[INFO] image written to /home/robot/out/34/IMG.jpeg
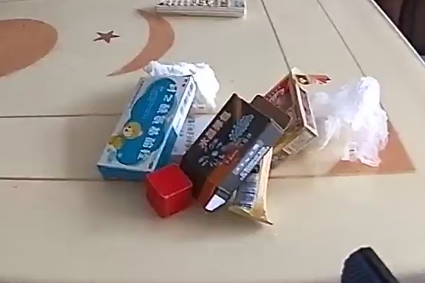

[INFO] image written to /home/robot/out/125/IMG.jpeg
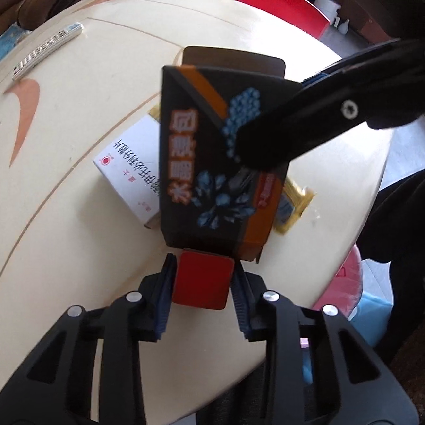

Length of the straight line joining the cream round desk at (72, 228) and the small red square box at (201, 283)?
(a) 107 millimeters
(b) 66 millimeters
a
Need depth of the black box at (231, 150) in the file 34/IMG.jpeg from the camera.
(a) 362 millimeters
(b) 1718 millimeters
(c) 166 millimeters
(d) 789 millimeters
a
